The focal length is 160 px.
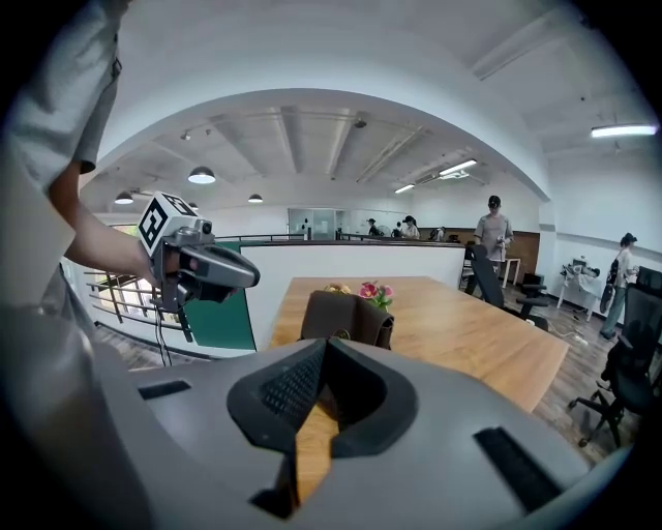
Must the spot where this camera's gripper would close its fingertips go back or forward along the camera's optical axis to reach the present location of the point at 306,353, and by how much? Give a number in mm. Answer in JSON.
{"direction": "back", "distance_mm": 20}

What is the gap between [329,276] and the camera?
108.2 centimetres

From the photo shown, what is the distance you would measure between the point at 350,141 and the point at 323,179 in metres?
1.902

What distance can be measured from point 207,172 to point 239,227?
3128 millimetres

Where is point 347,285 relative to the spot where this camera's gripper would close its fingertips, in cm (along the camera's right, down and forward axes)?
(9.8, 8.3, 81.6)

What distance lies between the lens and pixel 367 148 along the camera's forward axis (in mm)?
3842

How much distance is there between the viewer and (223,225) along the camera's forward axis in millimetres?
5063

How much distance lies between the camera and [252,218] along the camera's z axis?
5194 millimetres

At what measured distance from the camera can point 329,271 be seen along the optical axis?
1.075 metres

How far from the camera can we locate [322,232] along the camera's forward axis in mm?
5547

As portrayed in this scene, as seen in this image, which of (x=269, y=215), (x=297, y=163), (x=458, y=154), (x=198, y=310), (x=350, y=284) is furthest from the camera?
(x=269, y=215)

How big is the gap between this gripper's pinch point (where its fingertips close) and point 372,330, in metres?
0.120

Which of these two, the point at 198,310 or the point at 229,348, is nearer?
the point at 198,310

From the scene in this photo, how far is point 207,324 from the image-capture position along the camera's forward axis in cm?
109.0

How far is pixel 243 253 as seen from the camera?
0.968 m

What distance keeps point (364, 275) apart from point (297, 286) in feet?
1.631

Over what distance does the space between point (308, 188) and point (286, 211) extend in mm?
1155

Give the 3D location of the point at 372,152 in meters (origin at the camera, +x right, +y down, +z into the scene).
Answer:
(1.236, -3.298, 4.057)

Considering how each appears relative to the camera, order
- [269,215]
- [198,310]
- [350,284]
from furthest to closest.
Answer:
[269,215] → [198,310] → [350,284]

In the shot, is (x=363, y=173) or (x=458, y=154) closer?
(x=458, y=154)

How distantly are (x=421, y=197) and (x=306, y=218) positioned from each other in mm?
4761

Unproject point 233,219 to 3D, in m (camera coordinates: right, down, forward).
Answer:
(-3.617, -1.559, 5.092)

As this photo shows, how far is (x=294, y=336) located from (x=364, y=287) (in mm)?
262

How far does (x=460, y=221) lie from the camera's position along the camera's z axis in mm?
4121

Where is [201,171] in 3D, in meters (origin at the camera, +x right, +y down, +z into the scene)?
(-2.446, -1.708, 2.172)

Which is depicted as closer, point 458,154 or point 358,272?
point 358,272

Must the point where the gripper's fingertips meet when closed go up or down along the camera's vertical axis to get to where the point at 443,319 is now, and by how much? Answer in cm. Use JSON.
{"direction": "down", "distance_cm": 16.9}
